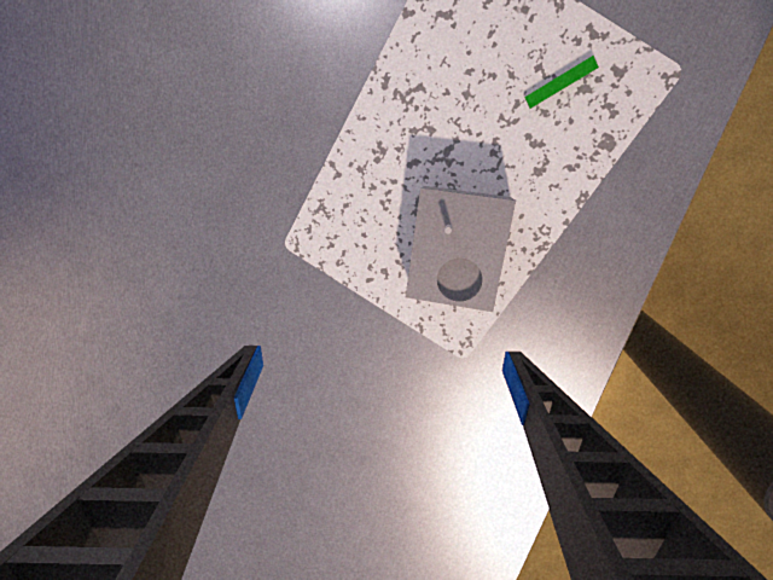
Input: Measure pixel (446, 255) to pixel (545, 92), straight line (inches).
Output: 7
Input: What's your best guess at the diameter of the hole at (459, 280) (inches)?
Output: 2
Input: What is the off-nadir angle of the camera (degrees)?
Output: 19
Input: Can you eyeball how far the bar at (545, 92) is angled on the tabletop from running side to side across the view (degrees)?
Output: 30
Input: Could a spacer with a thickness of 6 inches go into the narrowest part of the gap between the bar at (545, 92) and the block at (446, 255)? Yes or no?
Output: No.
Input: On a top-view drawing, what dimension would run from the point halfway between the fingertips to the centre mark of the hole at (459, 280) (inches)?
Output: 2
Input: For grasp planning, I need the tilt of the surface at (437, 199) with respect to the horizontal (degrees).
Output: 0
